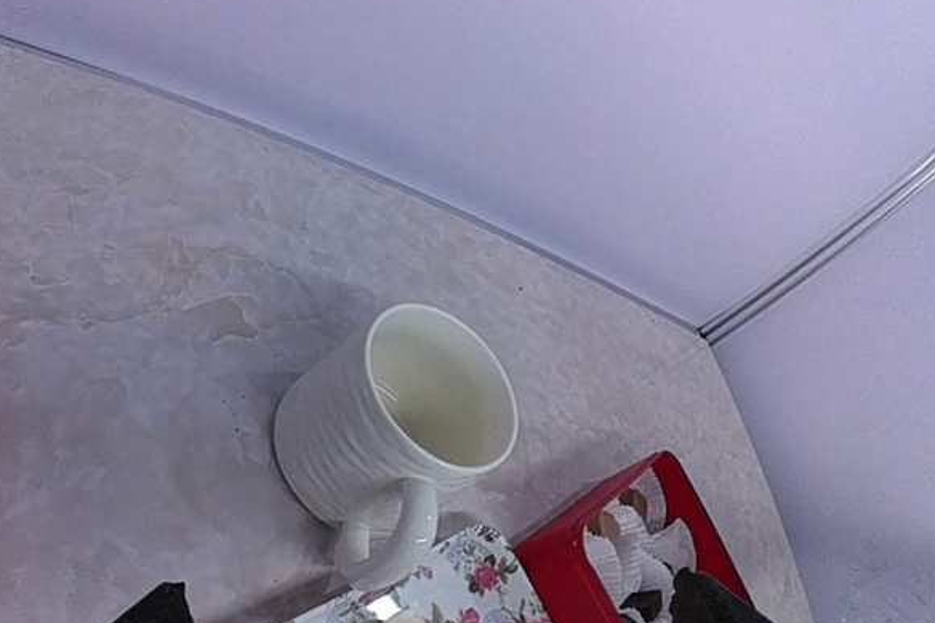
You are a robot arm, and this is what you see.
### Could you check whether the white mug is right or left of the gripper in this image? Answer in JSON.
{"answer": "left"}

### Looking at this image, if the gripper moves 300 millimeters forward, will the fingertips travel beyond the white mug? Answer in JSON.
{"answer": true}

